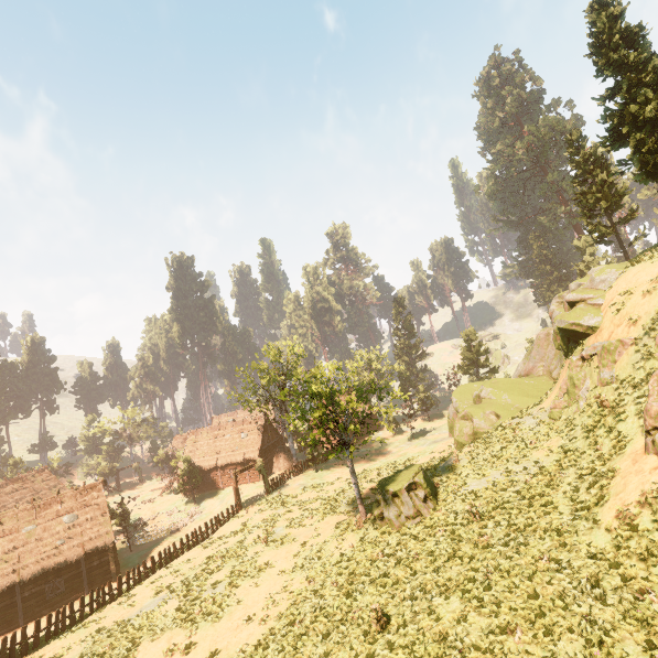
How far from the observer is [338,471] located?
40219 millimetres

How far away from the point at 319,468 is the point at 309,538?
20.0 meters

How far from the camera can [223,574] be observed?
2286 centimetres

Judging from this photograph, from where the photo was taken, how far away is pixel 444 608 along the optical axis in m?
12.5

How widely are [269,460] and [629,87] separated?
5130cm

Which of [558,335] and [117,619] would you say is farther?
[558,335]

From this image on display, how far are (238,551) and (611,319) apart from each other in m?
28.3

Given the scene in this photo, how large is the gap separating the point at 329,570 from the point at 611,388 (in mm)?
17514

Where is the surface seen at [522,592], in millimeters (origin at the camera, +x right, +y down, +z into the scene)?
(6269, 8486, 11420)

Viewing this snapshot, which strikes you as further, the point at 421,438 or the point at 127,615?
the point at 421,438

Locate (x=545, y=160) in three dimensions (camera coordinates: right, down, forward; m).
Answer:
(41.76, -32.54, 66.29)

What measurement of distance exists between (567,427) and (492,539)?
8269 millimetres

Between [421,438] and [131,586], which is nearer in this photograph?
[131,586]

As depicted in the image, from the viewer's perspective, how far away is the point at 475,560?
14.2 metres

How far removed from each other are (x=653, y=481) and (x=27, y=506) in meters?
43.3

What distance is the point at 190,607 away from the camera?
66.8 feet

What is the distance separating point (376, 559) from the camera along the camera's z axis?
703 inches

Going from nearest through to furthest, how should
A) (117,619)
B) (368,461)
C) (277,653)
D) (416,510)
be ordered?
(277,653) → (416,510) → (117,619) → (368,461)

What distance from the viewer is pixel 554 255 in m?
67.0

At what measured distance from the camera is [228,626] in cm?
1806

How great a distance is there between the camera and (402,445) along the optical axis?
151 ft

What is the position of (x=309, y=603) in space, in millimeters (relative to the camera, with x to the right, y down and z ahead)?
(-913, 13000, 17060)

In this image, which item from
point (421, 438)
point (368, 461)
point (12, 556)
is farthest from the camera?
point (421, 438)
